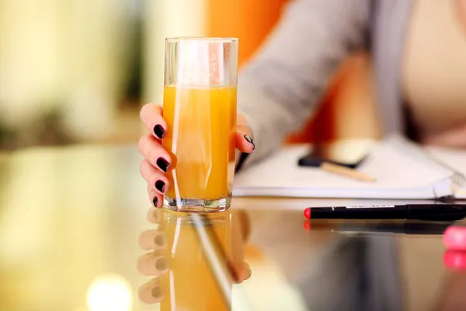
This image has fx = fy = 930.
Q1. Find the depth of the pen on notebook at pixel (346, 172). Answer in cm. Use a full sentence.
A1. The range from the camera to the pen on notebook at pixel (346, 172) is 95.9 cm.

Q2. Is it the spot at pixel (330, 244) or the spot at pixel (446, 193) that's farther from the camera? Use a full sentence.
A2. When the spot at pixel (330, 244) and the spot at pixel (446, 193) are compared by camera distance, the farther is the spot at pixel (446, 193).

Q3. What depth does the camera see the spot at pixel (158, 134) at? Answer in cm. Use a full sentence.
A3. Looking through the camera, the spot at pixel (158, 134) is about 82.5 cm away.

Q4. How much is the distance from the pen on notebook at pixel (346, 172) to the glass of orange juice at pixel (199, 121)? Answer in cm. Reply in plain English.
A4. Straight-line distance, the pen on notebook at pixel (346, 172) to the glass of orange juice at pixel (199, 121): 21.0 cm.

